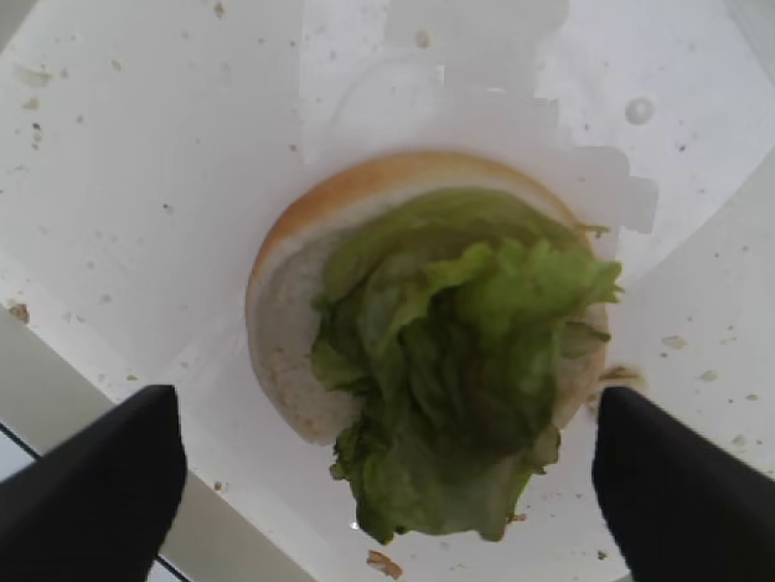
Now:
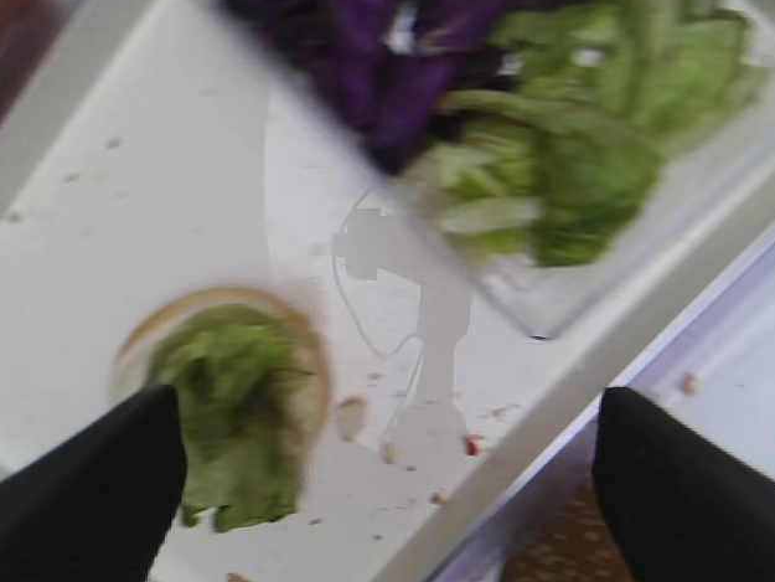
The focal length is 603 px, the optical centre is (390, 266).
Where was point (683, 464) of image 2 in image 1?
on the gripper
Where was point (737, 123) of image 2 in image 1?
out of view
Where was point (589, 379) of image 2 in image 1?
out of view
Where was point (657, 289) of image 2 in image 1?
out of view
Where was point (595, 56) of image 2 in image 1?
out of view
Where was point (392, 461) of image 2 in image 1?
hidden
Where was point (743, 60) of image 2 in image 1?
out of view
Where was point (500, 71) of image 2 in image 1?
out of view
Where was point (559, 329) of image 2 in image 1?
out of view
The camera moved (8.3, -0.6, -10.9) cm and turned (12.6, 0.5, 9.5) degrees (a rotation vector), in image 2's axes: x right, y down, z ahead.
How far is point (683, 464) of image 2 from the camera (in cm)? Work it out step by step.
Match in image 1: it moves with the camera, so can't triangulate
Estimated depth ≈ 8.8 cm
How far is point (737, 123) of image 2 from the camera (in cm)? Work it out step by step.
Match in image 1: out of view, so can't triangulate
Estimated depth ≈ 23.3 cm
